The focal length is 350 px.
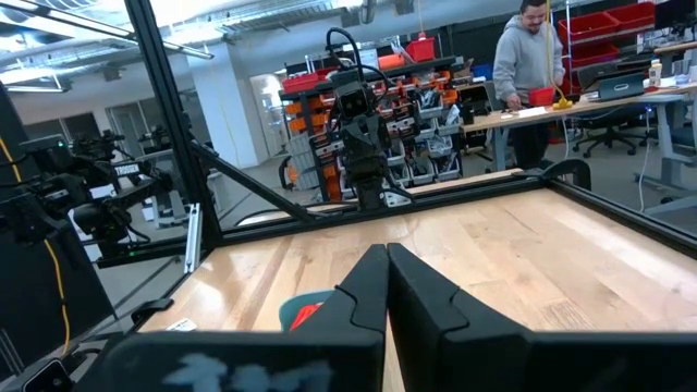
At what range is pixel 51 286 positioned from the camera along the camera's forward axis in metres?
1.934

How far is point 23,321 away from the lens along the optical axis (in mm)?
1757

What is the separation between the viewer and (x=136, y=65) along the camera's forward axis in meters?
4.506

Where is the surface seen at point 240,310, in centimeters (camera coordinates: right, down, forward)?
(-15.5, 16.1, 49.6)

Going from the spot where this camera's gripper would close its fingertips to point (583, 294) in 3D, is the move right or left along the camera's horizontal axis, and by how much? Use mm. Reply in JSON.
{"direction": "right", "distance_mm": 244}

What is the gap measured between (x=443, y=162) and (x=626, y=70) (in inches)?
49.51

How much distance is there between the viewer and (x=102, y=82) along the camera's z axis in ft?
14.735

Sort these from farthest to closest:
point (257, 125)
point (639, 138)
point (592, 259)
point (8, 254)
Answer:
point (257, 125) > point (639, 138) > point (8, 254) > point (592, 259)

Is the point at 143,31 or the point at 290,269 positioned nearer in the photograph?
the point at 290,269

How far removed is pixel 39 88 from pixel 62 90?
0.217 m

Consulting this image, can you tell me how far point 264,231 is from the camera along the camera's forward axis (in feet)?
2.504

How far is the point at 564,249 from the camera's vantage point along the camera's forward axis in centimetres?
47.5

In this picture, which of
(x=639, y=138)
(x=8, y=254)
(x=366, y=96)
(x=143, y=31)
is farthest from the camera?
(x=639, y=138)

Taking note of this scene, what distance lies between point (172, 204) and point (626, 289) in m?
3.306

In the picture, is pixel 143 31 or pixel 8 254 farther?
pixel 8 254

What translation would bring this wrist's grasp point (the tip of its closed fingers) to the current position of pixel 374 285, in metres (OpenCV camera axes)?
(-0.005, 0.000, -0.035)

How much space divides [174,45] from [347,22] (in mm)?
2244

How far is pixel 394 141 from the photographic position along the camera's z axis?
2.205 metres

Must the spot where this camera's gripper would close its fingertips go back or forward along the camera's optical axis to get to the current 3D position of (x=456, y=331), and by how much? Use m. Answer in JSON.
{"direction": "back", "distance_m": 0.053}

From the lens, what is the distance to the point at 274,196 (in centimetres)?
74.6

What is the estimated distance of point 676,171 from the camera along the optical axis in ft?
7.192

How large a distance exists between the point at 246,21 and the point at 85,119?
8.024ft

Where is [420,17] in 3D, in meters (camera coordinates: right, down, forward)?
(0.841, -2.128, 4.146)

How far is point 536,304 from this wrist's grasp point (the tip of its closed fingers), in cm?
34.8

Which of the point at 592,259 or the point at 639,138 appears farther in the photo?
the point at 639,138

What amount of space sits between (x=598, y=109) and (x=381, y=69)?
128.6cm

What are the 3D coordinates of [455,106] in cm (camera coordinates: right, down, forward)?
(63.5, -54.8, 210.7)
